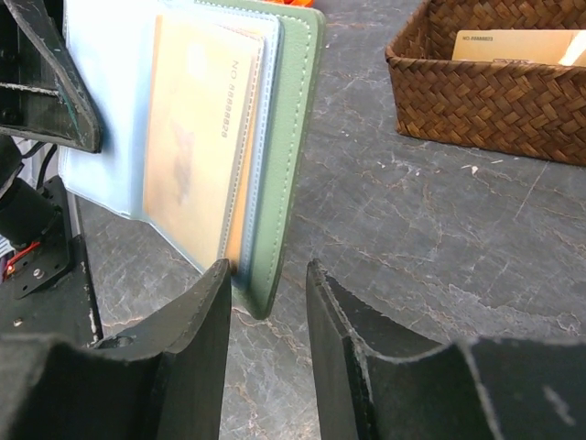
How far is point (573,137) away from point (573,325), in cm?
About 12.5 centimeters, straight-line.
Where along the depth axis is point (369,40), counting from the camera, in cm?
About 48.5 centimeters from the camera.
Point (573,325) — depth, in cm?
I'd estimate 22.8 centimeters.
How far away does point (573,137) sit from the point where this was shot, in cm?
Roughly 27.1 centimeters.
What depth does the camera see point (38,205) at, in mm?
Approximately 439 millimeters.
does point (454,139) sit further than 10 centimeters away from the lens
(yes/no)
Yes
